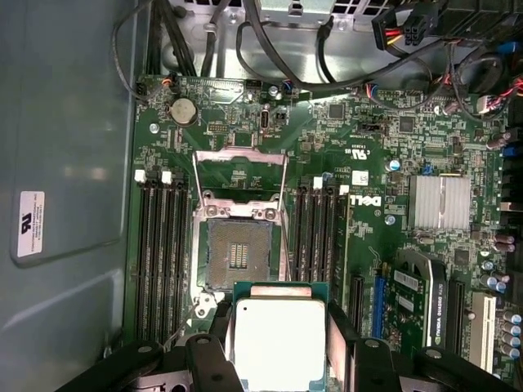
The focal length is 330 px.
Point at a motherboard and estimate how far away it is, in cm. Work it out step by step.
Pixel: (264, 181)
Opposite edges: (130, 206), (512, 242)
Size in pixels = sqrt((512 - 130)^2 + (242 - 206)^2) = 384 px
Actual size: about 30.6 cm
Depth = focal length * actual size / size in pixels = 330 * 30.6 / 384 = 26.3 cm
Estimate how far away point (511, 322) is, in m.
0.26
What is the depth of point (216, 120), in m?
0.26
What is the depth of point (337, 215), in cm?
25.9
